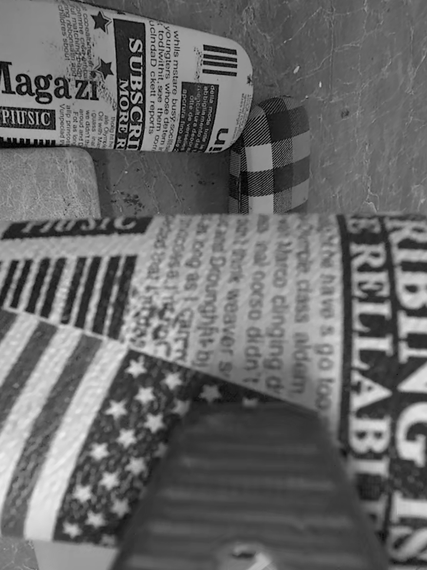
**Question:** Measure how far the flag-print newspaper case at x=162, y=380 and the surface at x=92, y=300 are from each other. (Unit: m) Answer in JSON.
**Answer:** {"estimate_m": 0.017}

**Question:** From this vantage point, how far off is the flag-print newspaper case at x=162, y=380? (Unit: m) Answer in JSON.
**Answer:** {"estimate_m": 0.055}

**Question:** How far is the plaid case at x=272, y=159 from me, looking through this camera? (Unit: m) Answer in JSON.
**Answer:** {"estimate_m": 0.299}

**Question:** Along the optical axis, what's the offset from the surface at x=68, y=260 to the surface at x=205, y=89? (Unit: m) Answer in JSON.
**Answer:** {"estimate_m": 0.191}

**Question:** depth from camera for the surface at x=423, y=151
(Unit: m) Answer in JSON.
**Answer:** {"estimate_m": 0.451}

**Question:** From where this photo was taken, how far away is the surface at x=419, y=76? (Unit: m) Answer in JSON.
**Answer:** {"estimate_m": 0.406}

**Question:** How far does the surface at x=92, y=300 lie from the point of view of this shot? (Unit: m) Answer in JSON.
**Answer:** {"estimate_m": 0.061}

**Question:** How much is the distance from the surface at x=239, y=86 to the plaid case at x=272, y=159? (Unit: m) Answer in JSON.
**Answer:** {"estimate_m": 0.051}

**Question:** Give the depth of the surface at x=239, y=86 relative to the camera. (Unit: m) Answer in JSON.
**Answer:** {"estimate_m": 0.269}

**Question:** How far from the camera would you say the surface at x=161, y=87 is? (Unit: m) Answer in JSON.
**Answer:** {"estimate_m": 0.244}

